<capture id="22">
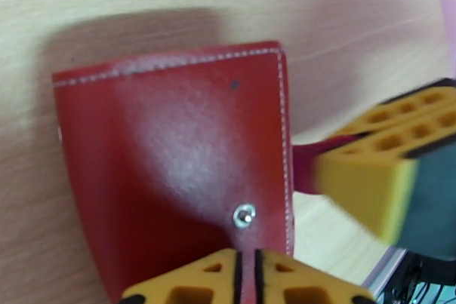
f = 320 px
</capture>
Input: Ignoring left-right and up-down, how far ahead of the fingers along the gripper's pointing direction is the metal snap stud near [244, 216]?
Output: That'd be 1.2 centimetres.
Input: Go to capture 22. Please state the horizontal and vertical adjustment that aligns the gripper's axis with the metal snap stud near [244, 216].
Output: Move 0.2 centimetres left and 0.9 centimetres up to align with the metal snap stud near [244, 216].
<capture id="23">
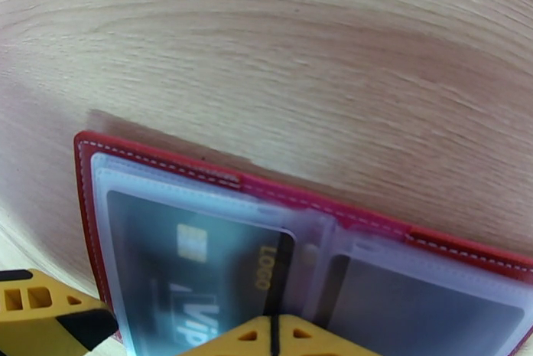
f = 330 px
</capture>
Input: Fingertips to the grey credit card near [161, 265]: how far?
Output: That's about 4.1 centimetres.
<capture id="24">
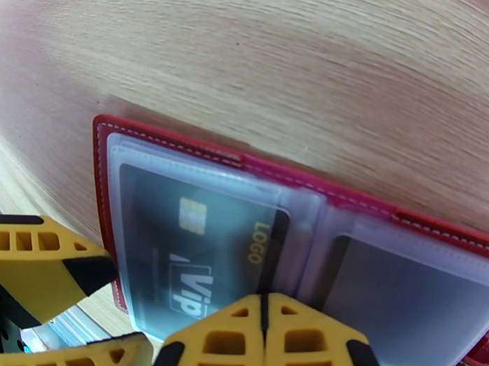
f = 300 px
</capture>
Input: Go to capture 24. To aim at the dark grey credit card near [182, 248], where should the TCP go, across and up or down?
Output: You'd go 2.9 centimetres left and 1.7 centimetres up.
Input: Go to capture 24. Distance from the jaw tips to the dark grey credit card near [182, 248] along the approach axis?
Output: The dark grey credit card near [182, 248]: 1.1 centimetres.
